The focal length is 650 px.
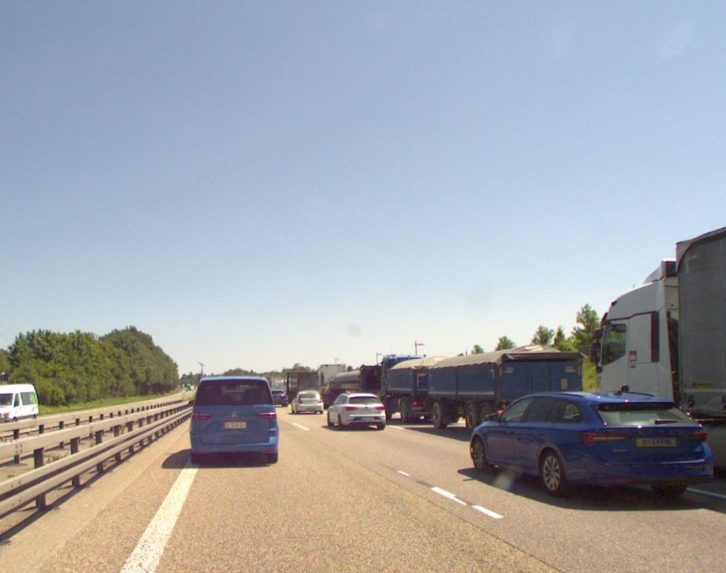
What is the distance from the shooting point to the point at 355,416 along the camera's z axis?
24142mm

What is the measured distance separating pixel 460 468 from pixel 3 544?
348 inches

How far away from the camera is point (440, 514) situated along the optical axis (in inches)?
310

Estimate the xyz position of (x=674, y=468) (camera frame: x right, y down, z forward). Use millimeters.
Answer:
(3610, 2231, 8583)

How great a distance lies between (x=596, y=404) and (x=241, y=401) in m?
6.50

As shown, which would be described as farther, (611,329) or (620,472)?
(611,329)

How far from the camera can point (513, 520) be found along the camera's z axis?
7648mm

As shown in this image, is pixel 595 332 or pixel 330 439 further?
pixel 330 439

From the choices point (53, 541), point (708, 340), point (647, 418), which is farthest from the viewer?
point (708, 340)

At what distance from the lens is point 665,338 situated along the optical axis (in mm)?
12968

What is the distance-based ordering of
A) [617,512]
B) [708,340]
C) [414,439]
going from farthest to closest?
[414,439] → [708,340] → [617,512]

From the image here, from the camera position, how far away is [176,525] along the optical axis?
6.80 metres

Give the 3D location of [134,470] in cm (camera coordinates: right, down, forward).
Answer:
(-454, 354, 1179)

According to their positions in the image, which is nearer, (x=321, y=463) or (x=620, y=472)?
(x=620, y=472)

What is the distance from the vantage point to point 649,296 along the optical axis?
13.7 meters

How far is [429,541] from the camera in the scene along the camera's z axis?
6492 millimetres

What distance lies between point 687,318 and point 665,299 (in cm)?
78

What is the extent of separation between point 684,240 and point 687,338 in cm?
166

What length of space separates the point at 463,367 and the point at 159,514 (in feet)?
55.0

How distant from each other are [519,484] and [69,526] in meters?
6.91

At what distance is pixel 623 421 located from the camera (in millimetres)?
8784

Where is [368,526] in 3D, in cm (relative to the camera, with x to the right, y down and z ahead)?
(3, 262, 704)

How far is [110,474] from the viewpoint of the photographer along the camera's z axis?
11.1 metres
